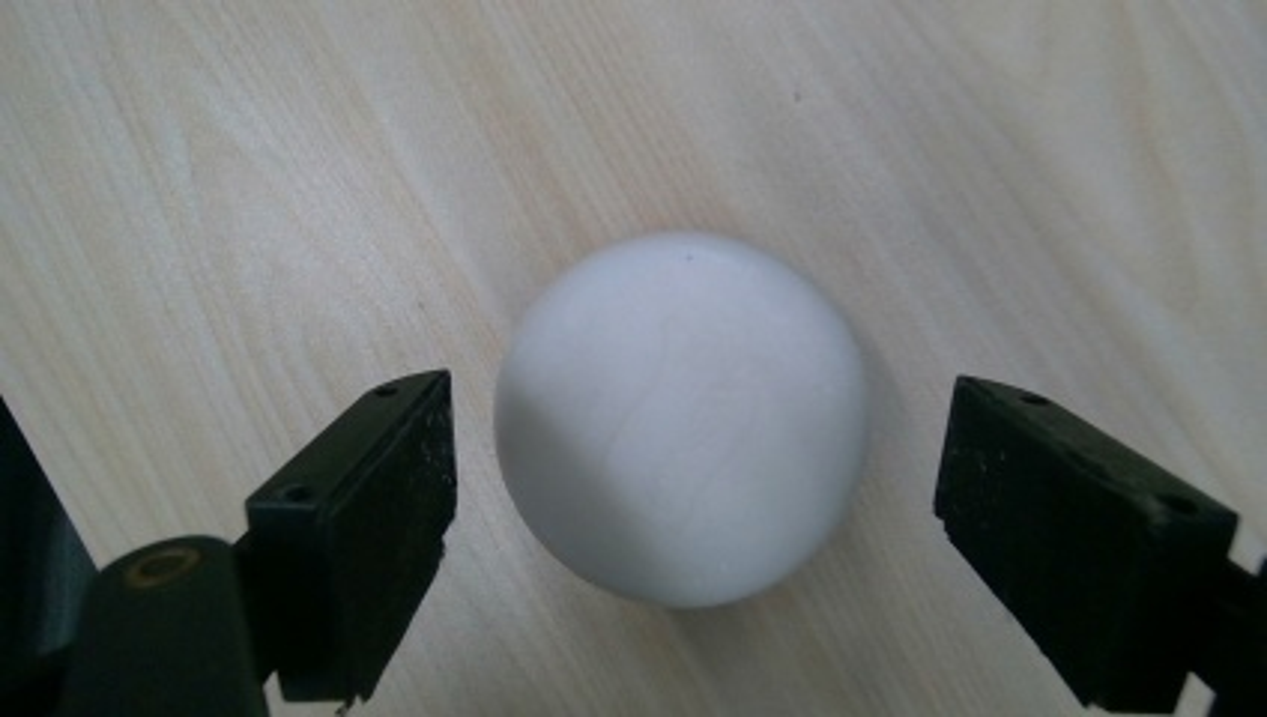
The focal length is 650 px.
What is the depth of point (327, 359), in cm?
14.5
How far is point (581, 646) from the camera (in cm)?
14.3
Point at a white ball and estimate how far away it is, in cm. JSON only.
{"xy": [682, 386], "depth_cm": 10.6}
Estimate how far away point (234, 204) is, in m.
0.145
